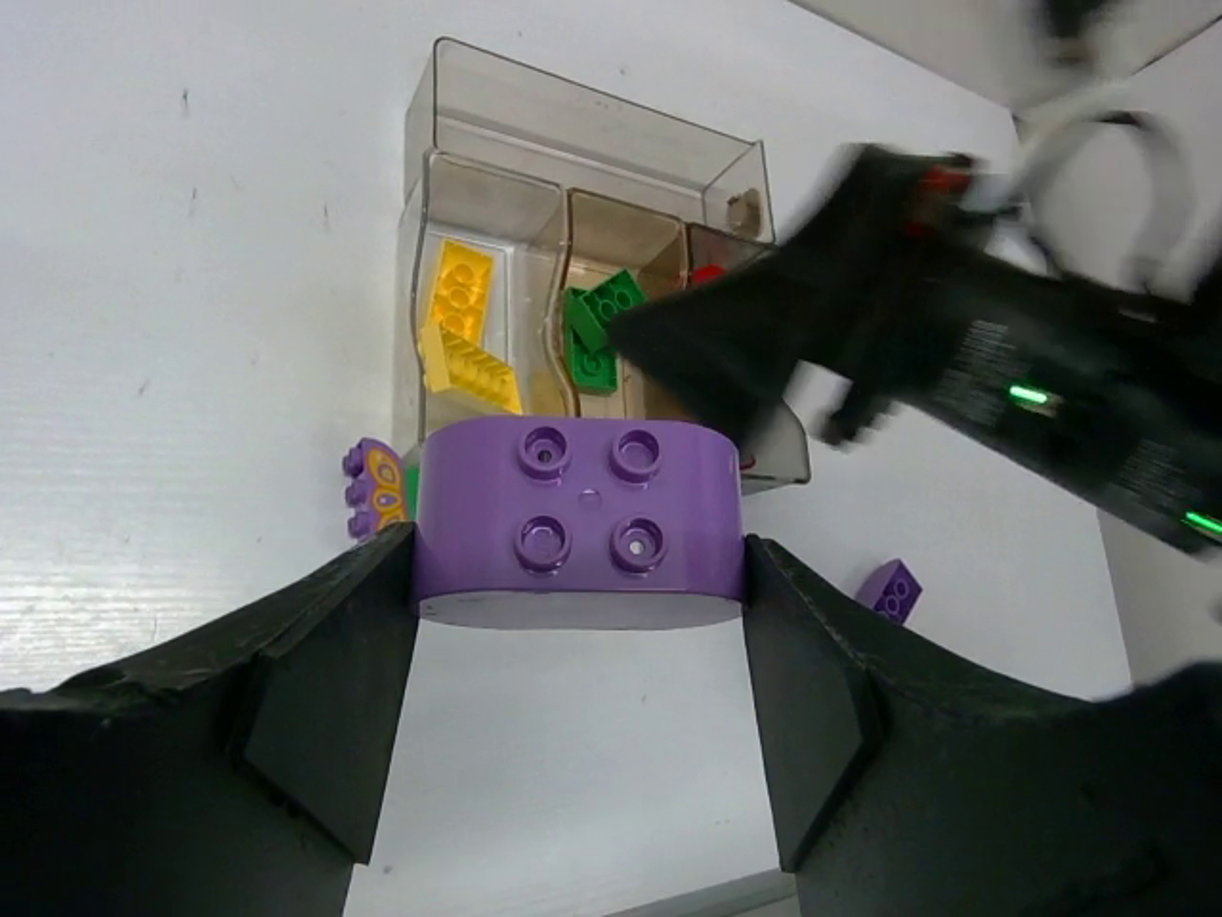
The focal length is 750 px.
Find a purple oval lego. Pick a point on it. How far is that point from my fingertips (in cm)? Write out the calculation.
Where the fingertips would meet: at (580, 549), depth: about 14.9 cm
Purple oval lego: at (579, 526), depth: about 12.7 cm
Forward = object depth - fingertip depth = 12.7 - 14.9 = -2.2 cm
Right of the fingertips: about 0.1 cm
Down from the fingertips: about -0.6 cm
Total distance = sqrt(forward^2 + right^2 + down^2) = sqrt((-2.2)^2 + 0.1^2 + (-0.6)^2) = 2.3 cm
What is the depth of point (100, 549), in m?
0.322
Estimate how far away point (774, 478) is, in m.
0.442
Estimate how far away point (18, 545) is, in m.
0.308
